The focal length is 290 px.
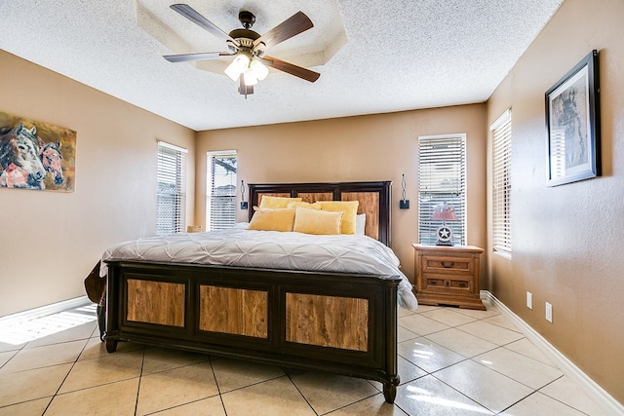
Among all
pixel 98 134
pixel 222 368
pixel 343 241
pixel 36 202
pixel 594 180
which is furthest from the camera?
pixel 98 134

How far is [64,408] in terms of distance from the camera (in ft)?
5.42

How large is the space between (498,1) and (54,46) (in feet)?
12.5

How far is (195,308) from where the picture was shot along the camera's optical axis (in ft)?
7.05

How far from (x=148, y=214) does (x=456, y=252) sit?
438 centimetres

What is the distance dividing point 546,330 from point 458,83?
8.83 feet

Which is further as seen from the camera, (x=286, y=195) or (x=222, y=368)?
(x=286, y=195)

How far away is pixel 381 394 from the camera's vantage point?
182cm

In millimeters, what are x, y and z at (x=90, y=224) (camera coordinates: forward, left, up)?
(3637, 2751, -206)

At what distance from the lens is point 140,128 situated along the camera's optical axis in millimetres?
4324

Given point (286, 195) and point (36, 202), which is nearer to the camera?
point (36, 202)

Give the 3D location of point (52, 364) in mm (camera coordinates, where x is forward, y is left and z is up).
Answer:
(2133, 1890, -1142)

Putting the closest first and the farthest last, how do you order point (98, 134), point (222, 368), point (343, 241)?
point (222, 368)
point (343, 241)
point (98, 134)

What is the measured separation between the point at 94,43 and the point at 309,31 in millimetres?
1982

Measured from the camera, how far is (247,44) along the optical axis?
7.62 feet

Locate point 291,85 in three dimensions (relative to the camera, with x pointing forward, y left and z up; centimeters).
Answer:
(352, 25, 148)

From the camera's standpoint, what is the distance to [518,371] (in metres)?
2.08

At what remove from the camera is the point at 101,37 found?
2.60 m

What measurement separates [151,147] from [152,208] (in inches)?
36.7

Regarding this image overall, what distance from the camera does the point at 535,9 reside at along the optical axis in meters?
2.21

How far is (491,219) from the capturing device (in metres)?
3.79

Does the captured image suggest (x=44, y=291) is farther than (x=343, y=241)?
Yes

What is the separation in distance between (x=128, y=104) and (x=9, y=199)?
187 centimetres
